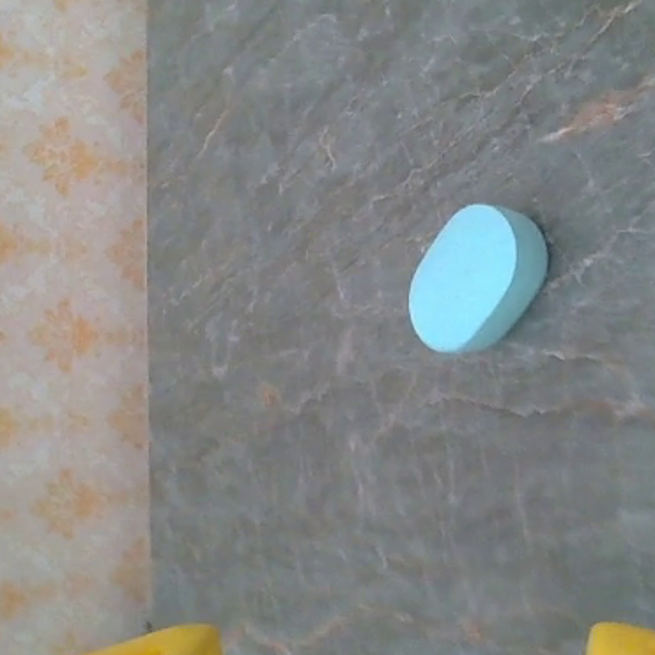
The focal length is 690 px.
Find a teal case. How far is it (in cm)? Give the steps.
Position in the image: (477, 277)
Opposite edges: (429, 348), (523, 213)
Size in pixels = √((523 - 429)² + (348 - 213)²) = 165 px
Real size ≈ 6.1 cm
Distance = focal length × real size / size in pixels = 690 × 6.1 / 165 = 25.5 cm
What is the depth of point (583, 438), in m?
0.249
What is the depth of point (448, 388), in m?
0.297
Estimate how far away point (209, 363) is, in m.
0.454
